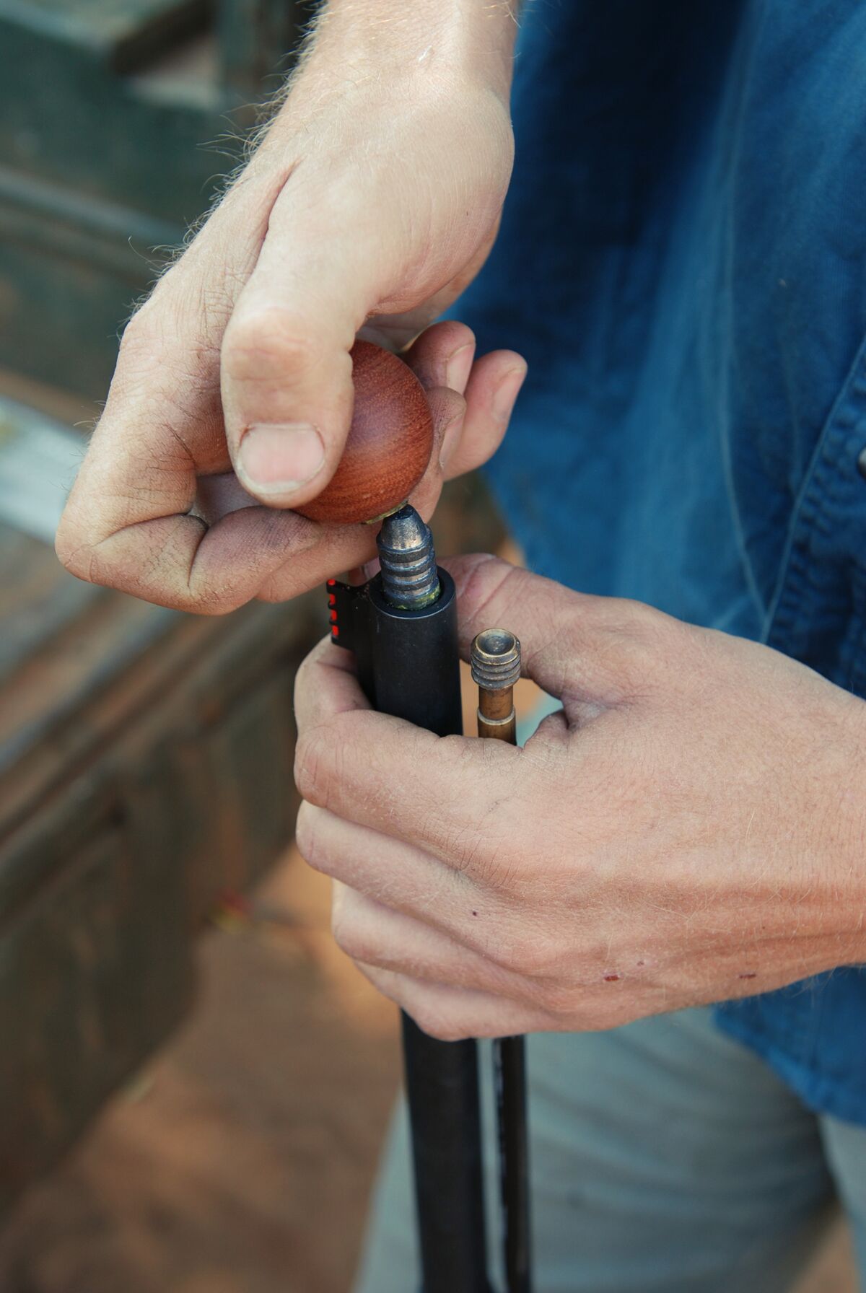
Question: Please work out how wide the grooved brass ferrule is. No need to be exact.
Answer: 1 centimeter.

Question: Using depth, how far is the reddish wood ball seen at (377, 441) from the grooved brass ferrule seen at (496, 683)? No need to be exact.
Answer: 6 centimeters.

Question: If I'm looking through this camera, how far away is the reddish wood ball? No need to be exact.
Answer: 42 centimeters.

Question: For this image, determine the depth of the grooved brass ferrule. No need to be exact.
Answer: 44 centimeters.

